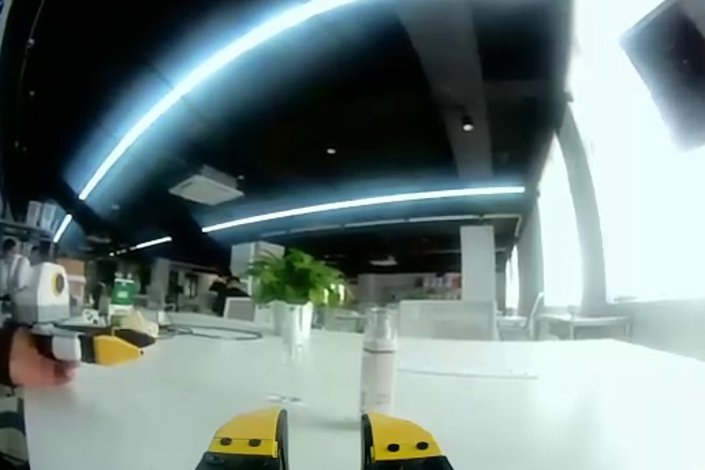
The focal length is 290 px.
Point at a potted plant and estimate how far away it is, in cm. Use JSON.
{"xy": [293, 280], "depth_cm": 97.5}
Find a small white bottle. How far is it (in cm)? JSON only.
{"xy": [381, 335], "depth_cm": 27.2}
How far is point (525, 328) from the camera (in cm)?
222.4
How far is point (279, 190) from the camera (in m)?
4.205
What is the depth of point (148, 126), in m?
2.169
